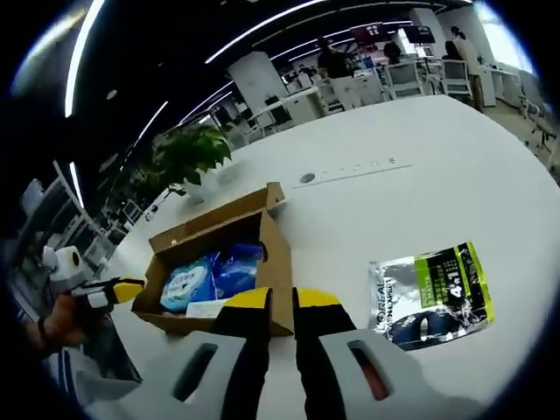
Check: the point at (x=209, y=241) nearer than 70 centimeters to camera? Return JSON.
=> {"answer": true}
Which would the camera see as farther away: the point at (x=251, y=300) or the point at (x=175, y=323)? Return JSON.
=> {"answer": "point at (x=175, y=323)"}
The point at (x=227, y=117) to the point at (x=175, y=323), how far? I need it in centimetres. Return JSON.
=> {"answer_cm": 618.4}
